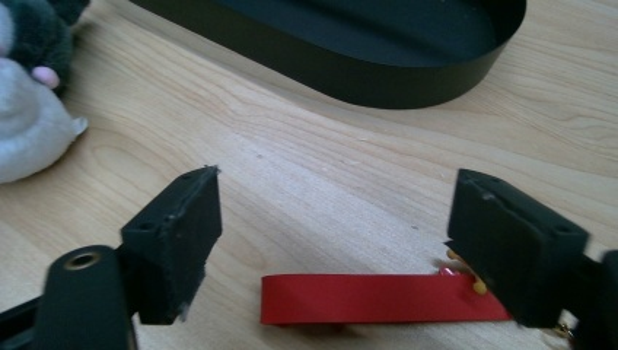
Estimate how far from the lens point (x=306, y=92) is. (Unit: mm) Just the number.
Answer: 177
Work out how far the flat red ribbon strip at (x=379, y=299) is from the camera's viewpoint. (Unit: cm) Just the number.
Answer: 11.4
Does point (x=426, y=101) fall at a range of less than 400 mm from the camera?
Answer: Yes
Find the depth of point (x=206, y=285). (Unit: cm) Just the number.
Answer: 12.4
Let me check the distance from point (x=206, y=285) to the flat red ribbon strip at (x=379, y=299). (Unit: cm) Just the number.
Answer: 6.7
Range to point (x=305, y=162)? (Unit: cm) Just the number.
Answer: 15.4
